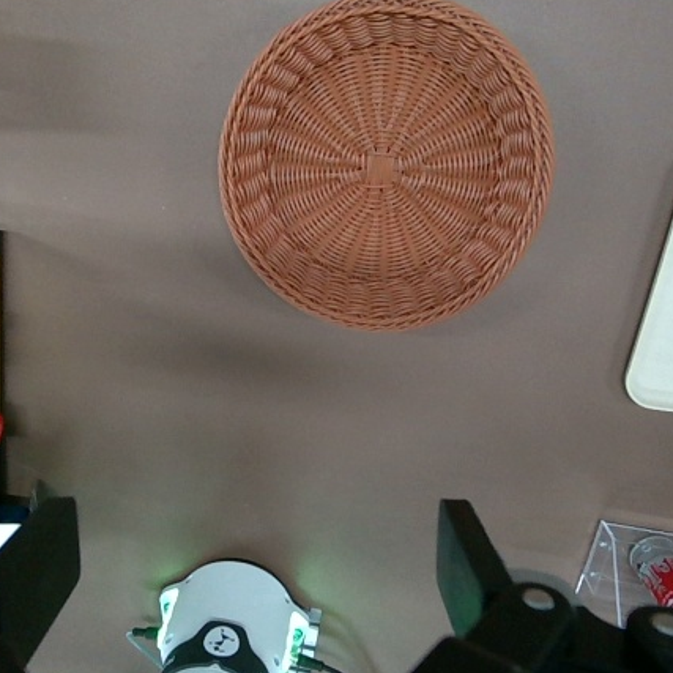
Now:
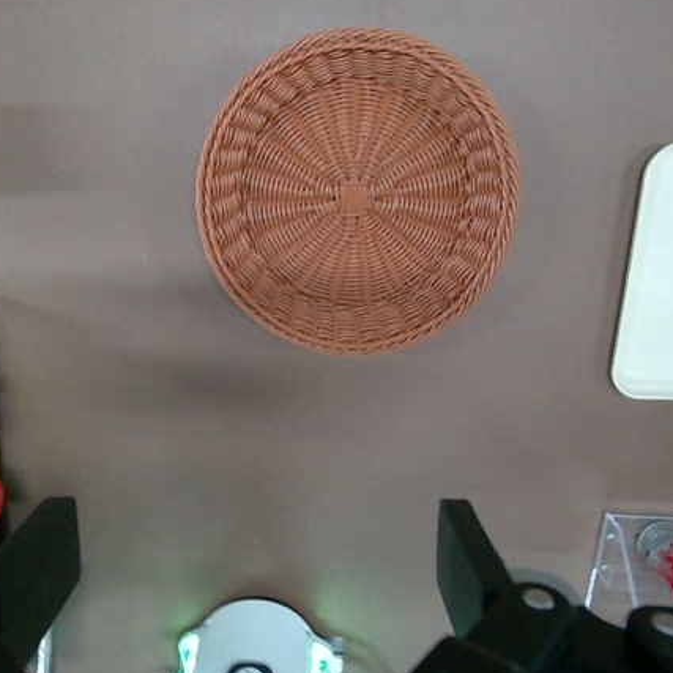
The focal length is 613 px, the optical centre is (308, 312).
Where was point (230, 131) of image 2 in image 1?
[261, 87]
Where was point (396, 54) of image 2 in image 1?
[440, 22]
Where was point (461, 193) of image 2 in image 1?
[491, 176]
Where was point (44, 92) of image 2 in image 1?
[79, 29]
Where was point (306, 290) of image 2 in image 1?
[321, 259]
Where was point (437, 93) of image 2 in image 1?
[478, 69]
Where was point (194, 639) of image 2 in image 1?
[175, 592]
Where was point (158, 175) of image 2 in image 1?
[184, 126]
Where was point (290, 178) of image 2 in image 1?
[318, 143]
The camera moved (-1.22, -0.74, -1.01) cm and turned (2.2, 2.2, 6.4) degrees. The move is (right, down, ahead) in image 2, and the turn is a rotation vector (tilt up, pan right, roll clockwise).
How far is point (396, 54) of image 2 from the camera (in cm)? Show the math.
Match in image 1: (440, 22)
Lens distortion: small
With the camera's turn undone = (440, 22) rotated by (-2.2, -2.2, -6.4) degrees = (383, 41)
Parallax in x = 383 - 396 = -13 px
Pixels from centre = 383 - 308 = 75 px
Depth = (focal length · move right - pixels from centre · move ahead) / parallax = (613 · (-1.22) - 75 · (-1.01)) / (-13) = (-747.86 - (-75.75)) / (-13) = -672.11 / (-13) = 51.7 cm
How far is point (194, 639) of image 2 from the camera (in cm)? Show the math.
Match in image 1: (175, 592)
Lens distortion: small
With the camera's turn undone = (175, 592) rotated by (-2.2, -2.2, -6.4) degrees = (182, 638)
Parallax in x = 182 - 194 = -12 px
Pixels from centre = 182 - 308 = -126 px
Depth = (focal length · move right - pixels from centre · move ahead) / parallax = (613 · (-1.22) - (-126) · (-1.01)) / (-12) = (-747.86 - 127.26) / (-12) = -875.12 / (-12) = 72.9 cm
